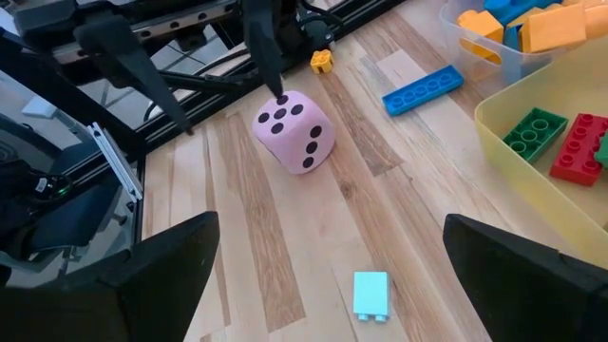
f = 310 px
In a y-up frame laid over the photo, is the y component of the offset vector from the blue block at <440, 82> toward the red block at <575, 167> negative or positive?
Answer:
negative
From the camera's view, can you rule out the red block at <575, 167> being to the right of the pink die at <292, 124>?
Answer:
no
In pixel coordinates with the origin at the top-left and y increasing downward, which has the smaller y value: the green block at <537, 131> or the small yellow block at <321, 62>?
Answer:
the small yellow block
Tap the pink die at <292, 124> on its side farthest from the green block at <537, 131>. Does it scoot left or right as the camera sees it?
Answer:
right
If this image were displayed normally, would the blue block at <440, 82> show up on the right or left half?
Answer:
right
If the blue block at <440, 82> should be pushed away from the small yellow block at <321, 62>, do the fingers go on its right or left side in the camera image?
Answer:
left
